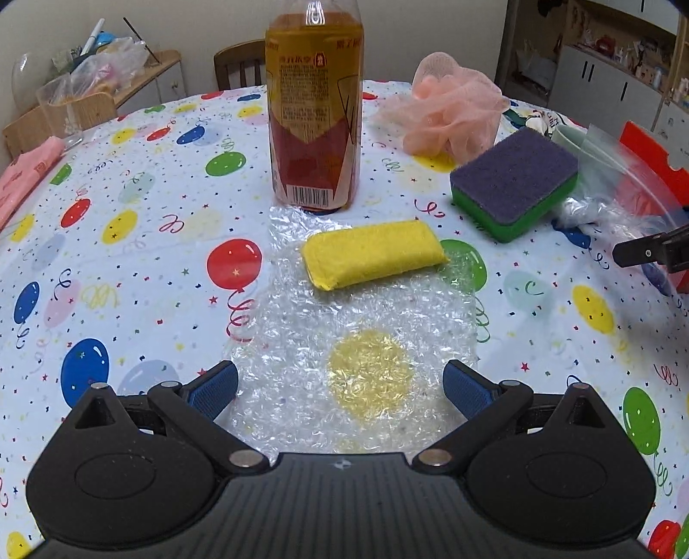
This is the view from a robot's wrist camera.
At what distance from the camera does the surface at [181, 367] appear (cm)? 15.4
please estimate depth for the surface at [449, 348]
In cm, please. 16.4
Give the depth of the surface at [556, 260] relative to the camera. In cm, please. 21.0
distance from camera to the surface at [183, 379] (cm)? 15.0
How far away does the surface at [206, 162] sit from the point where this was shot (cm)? 29.4
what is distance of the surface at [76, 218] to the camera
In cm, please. 24.4
